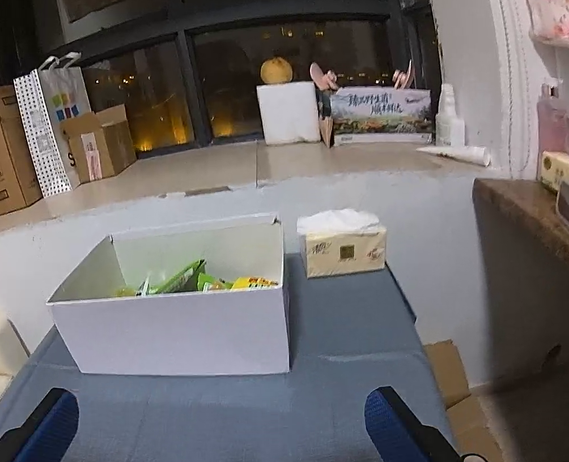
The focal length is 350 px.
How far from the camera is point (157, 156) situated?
1131 millimetres

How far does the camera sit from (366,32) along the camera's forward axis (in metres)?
1.061

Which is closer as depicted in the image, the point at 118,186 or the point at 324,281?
the point at 324,281

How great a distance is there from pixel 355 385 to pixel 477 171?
1.856ft

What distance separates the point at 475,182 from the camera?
672 millimetres

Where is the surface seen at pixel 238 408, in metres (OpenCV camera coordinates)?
(-0.045, 0.188, 0.334)

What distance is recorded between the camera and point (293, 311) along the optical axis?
490mm

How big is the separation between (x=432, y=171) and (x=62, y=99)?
3.415 ft

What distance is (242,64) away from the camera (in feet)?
3.549

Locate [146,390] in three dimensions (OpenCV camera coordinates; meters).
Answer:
(-0.161, 0.188, 0.359)

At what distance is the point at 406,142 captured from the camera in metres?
0.938

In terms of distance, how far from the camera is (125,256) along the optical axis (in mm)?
538

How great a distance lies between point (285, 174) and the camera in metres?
0.694

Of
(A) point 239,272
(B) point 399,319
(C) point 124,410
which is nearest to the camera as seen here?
(C) point 124,410

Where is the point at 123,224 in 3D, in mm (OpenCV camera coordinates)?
(-332, -21, 672)

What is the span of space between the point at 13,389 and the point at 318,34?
4.116 ft

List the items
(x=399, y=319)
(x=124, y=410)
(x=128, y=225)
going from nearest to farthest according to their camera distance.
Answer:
(x=124, y=410) < (x=399, y=319) < (x=128, y=225)

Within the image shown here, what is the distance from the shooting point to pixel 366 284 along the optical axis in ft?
1.771

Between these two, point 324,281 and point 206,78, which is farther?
point 206,78

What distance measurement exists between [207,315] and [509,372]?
3.586ft

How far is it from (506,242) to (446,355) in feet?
1.084

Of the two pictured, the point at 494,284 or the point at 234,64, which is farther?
the point at 234,64

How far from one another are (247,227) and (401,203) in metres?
0.346
